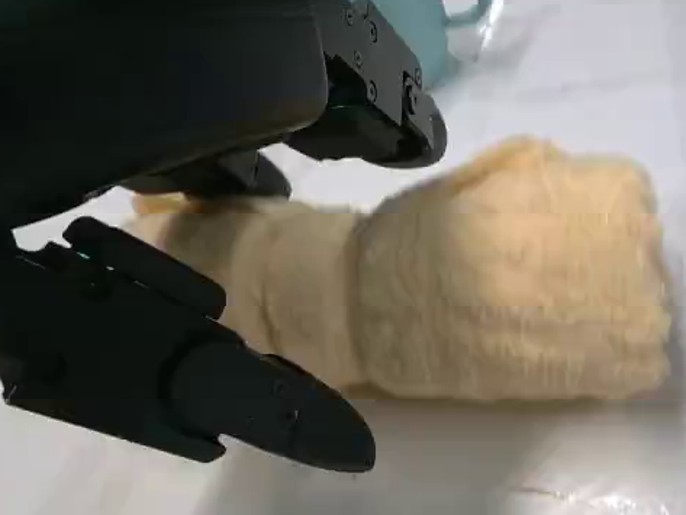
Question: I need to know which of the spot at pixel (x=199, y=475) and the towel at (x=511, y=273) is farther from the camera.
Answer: the spot at pixel (x=199, y=475)

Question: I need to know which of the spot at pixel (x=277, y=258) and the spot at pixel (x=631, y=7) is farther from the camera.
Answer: the spot at pixel (x=631, y=7)

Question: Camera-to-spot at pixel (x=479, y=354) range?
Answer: Somewhere near 13.2 cm.

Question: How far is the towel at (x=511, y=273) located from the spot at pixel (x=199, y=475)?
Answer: ~12.4 cm

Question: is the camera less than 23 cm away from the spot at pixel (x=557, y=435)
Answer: Yes.

